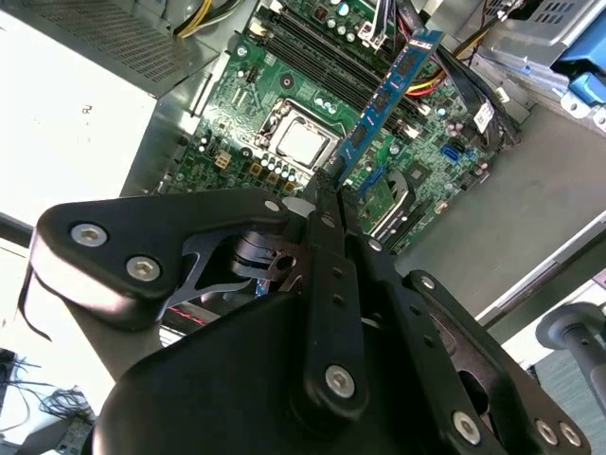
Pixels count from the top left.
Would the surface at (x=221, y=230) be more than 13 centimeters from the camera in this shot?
Nope
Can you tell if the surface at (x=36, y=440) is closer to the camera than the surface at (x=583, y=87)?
Nope
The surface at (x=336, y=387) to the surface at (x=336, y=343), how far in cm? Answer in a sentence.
I'd say 1.0 centimeters.
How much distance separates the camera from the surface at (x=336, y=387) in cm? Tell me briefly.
6.2 centimeters.
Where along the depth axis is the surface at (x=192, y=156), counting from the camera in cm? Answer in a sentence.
I'd estimate 35.4 centimeters.
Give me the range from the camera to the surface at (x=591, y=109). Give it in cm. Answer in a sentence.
The camera is 17.9 centimeters from the surface at (x=591, y=109).
